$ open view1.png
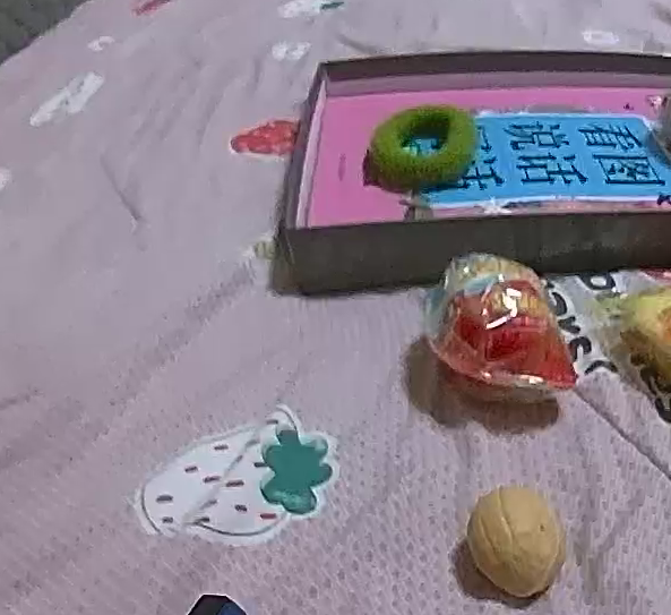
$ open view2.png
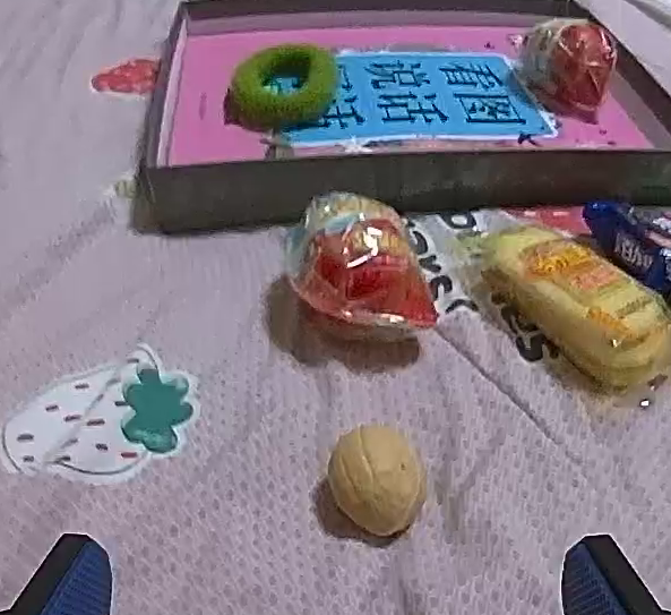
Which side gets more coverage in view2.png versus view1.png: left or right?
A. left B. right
B. right
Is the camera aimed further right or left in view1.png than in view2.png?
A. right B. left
B. left
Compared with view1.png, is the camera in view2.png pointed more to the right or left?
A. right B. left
A. right
